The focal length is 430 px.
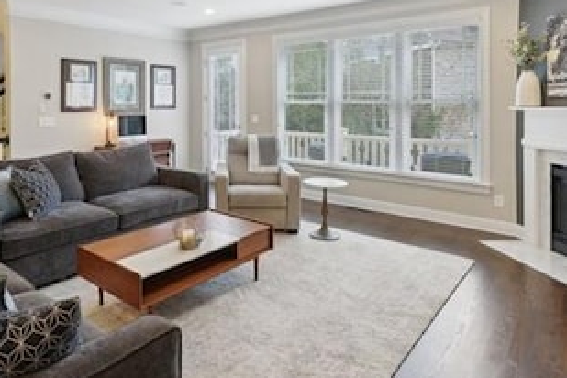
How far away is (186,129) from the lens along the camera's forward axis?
22.3 ft

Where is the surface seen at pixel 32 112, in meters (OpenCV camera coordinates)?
(-2.91, -0.88, 4.54)

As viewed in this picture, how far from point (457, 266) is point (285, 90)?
126 inches

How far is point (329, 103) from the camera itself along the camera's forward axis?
558 centimetres

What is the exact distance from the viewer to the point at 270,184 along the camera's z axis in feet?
15.1

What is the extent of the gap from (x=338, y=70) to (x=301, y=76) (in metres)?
0.53

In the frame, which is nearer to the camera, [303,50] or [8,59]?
[8,59]

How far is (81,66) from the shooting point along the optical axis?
499 cm

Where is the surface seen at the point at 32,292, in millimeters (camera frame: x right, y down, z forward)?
(-1158, 461, 1927)

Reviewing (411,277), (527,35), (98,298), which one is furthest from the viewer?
(527,35)

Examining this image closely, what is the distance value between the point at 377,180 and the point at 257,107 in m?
1.92

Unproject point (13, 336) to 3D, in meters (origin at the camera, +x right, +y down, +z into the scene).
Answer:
(-0.67, 0.35, 1.05)

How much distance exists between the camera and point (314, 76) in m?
5.64

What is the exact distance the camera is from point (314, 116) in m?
5.75

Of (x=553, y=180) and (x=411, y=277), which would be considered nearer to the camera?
(x=411, y=277)

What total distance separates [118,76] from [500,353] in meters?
5.05

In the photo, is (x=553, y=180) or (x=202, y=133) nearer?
(x=553, y=180)

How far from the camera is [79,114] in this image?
5106 millimetres

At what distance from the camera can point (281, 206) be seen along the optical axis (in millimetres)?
4328

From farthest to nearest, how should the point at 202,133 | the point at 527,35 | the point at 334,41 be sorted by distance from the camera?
the point at 202,133 → the point at 334,41 → the point at 527,35

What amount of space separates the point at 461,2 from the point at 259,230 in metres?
3.19

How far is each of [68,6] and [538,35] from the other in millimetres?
4880

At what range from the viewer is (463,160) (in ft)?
16.0
